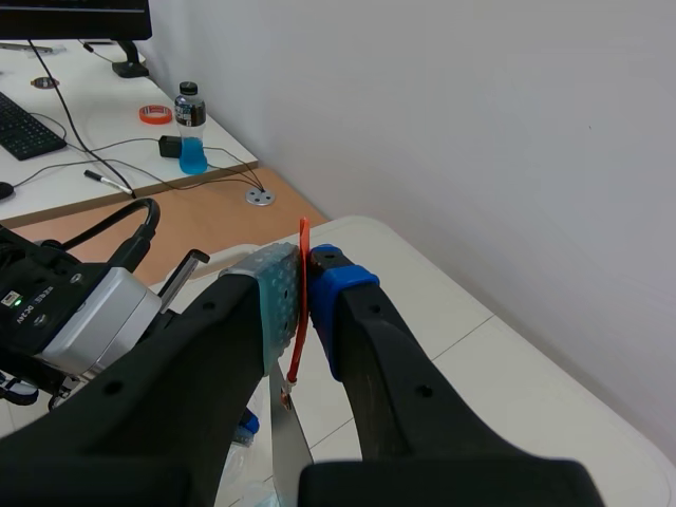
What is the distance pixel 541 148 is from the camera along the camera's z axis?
594 millimetres

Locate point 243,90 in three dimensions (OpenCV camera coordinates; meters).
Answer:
(-0.275, -0.439, 1.124)

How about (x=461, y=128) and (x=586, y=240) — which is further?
(x=461, y=128)

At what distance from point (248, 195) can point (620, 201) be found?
0.789 m

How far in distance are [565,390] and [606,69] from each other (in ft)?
1.307

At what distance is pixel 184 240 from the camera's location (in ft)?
2.903

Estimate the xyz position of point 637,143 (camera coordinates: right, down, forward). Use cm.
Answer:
(36.2, -13.3, 50.4)

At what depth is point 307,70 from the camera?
90.3 centimetres

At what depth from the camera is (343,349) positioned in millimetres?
100

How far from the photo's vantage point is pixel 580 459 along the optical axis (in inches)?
17.42

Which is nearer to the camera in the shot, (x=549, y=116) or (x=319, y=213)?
(x=549, y=116)

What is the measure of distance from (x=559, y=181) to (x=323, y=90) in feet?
1.715

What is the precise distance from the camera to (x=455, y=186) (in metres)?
0.725

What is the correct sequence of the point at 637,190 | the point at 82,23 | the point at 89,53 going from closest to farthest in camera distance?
1. the point at 637,190
2. the point at 82,23
3. the point at 89,53

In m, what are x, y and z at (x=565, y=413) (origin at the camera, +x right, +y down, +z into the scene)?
(0.260, 0.191, 0.480)

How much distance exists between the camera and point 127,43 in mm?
1395

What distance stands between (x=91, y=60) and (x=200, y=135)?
0.793 meters

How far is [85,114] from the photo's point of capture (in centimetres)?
117.3

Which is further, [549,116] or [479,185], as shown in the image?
[479,185]

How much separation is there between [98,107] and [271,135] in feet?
1.862

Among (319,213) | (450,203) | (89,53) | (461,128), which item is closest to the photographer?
(461,128)

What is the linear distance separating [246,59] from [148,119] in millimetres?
367

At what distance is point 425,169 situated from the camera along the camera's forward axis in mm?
762
